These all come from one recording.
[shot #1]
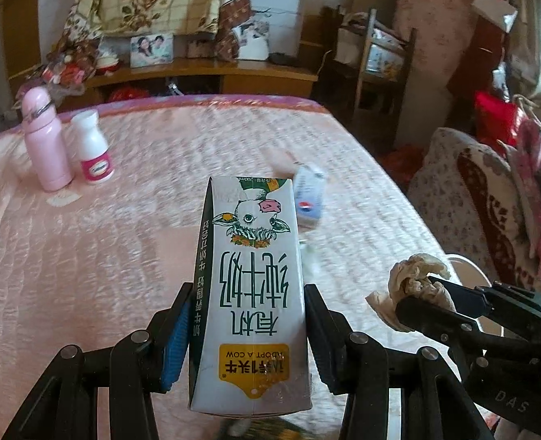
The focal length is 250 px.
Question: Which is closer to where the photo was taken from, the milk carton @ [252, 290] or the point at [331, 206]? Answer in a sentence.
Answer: In the depth comparison of the milk carton @ [252, 290] and the point at [331, 206], the closer one is the milk carton @ [252, 290].

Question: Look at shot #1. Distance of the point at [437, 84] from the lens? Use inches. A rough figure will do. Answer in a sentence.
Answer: The depth at the point at [437, 84] is 47 in.

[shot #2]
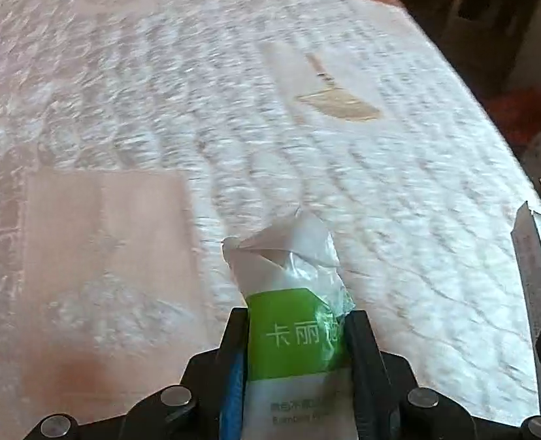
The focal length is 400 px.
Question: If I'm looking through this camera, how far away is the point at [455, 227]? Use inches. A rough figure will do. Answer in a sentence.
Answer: Relative to the camera, the point at [455, 227] sits at a depth of 10 in.

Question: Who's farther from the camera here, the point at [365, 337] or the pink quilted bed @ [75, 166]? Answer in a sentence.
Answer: In this photo, of the point at [365, 337] and the pink quilted bed @ [75, 166], the more distant one is the pink quilted bed @ [75, 166].

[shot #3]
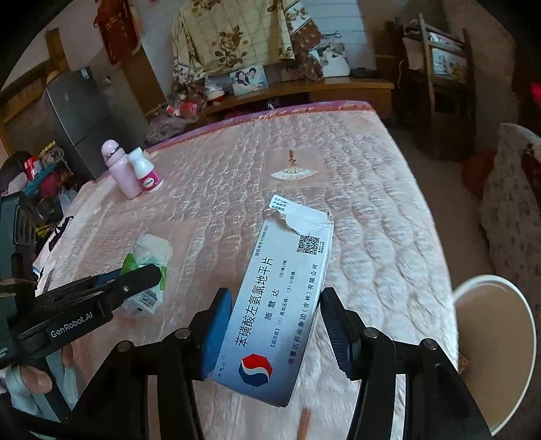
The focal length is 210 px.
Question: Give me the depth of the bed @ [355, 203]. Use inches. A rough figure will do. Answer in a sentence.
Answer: The picture puts the bed @ [355, 203] at a depth of 9 in.

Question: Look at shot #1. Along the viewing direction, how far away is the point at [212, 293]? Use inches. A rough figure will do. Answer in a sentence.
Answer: The camera sees the point at [212, 293] at a depth of 4 in.

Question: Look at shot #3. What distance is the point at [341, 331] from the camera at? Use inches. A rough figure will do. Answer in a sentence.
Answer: The point at [341, 331] lies at roughly 3 in from the camera.

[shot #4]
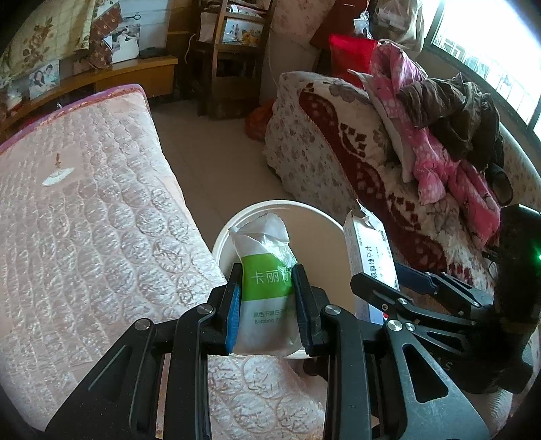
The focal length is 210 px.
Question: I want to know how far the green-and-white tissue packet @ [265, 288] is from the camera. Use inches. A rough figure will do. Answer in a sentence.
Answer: Looking through the camera, the green-and-white tissue packet @ [265, 288] is about 4 in away.

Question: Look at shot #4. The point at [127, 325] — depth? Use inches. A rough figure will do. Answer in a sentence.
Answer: The estimated depth of the point at [127, 325] from the camera is 5 in.

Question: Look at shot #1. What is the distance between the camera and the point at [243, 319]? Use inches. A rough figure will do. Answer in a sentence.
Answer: The point at [243, 319] is at a depth of 4 in.

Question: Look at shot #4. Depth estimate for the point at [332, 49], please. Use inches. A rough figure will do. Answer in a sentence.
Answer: The point at [332, 49] is at a depth of 26 in.

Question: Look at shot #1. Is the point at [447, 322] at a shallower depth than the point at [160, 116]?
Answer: yes

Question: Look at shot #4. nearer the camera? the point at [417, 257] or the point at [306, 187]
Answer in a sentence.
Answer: Looking at the point at [417, 257] and the point at [306, 187], the camera sits closer to the point at [417, 257].

